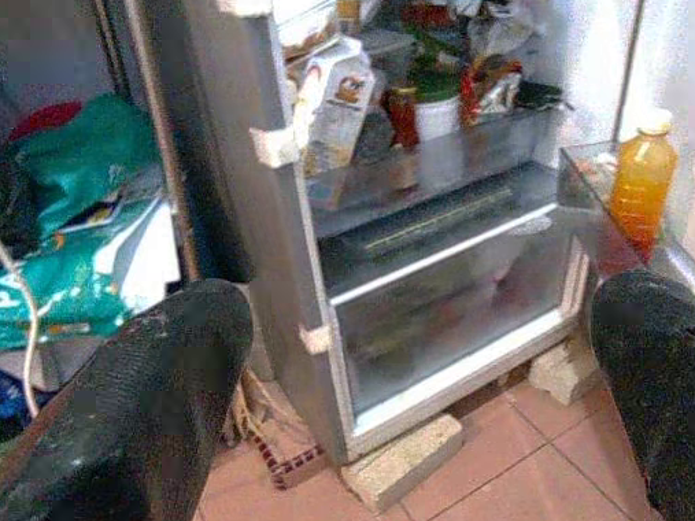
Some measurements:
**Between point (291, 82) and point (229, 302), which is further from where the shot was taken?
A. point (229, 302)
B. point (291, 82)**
B

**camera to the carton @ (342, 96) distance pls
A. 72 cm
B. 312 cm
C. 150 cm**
A

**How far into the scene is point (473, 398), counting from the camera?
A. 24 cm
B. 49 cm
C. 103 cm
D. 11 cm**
C

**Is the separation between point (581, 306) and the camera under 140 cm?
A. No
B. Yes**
B

